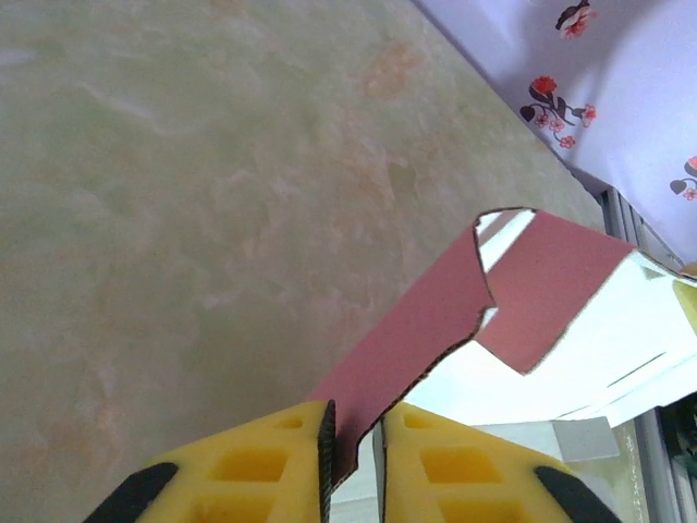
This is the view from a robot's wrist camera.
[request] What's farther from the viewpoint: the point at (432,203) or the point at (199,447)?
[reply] The point at (432,203)
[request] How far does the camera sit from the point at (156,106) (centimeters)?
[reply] ~21 centimetres
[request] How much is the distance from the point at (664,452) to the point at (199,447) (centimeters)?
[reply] ~45 centimetres
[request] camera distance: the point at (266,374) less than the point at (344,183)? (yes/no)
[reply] Yes
